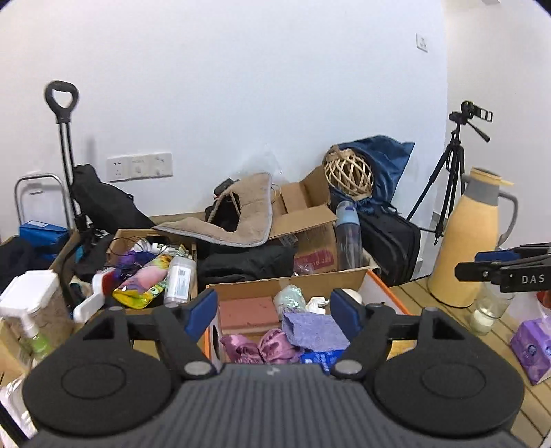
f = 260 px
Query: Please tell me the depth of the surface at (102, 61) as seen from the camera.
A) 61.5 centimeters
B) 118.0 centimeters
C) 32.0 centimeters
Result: A
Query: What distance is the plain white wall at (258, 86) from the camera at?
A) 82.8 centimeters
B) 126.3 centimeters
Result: A
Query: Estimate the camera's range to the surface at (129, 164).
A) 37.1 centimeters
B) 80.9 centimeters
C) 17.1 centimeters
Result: B
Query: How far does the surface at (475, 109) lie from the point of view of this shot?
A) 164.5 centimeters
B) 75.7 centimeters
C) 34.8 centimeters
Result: B
